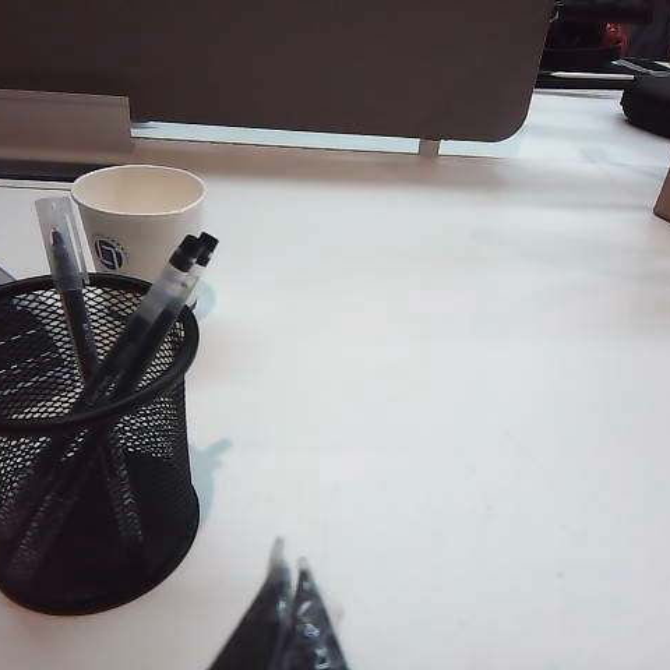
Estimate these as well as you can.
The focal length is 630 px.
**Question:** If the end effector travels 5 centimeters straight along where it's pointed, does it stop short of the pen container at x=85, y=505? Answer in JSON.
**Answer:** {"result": true}

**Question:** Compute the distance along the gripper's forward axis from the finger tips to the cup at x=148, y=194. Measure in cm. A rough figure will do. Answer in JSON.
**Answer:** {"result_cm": 31}

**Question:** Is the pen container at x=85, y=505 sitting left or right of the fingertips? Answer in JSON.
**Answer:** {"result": "left"}

